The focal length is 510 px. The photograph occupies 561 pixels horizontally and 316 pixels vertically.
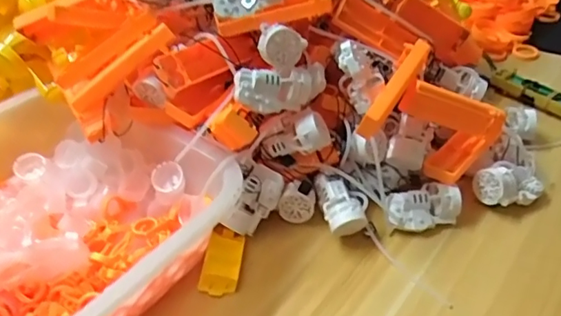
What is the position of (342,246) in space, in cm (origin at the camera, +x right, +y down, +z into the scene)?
(5.9, 8.4, 48.4)

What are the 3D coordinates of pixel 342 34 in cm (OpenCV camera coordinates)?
(6.3, -12.5, 51.5)

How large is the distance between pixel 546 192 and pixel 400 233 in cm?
17.1

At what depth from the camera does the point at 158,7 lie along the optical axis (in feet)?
1.65

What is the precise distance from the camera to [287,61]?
0.46 meters

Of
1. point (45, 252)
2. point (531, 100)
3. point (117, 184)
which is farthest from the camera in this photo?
point (531, 100)

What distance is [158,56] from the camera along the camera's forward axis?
0.44 metres

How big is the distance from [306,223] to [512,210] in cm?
20.4

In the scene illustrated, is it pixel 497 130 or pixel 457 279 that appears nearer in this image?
pixel 457 279

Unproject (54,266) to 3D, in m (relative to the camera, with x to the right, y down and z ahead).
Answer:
(-0.174, 0.084, 0.394)

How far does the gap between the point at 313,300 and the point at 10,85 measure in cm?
42.1

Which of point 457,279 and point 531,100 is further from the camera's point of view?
point 531,100

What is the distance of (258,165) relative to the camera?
0.49 metres

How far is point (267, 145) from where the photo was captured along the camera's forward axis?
1.613 ft

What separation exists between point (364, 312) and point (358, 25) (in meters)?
0.28

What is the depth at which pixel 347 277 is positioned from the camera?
1.509 feet

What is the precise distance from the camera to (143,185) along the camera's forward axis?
505mm

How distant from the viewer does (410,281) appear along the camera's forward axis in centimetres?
44.9

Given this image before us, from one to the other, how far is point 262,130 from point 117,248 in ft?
0.56

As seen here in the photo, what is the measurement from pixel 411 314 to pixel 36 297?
311 mm

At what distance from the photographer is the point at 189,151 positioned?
47.2cm

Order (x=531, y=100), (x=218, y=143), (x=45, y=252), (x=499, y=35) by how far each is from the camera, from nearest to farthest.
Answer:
(x=45, y=252)
(x=218, y=143)
(x=531, y=100)
(x=499, y=35)

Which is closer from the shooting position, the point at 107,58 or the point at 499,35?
the point at 107,58
